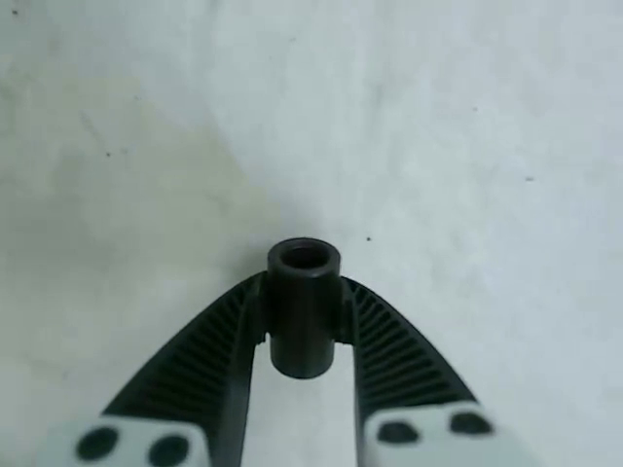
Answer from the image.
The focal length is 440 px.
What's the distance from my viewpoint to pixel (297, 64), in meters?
0.124

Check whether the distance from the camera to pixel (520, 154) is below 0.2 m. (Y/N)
Y

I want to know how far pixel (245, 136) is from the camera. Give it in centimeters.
13.1

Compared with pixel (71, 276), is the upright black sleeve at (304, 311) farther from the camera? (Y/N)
N

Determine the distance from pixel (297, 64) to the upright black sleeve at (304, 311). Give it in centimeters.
6.9

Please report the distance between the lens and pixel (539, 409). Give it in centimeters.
17.6

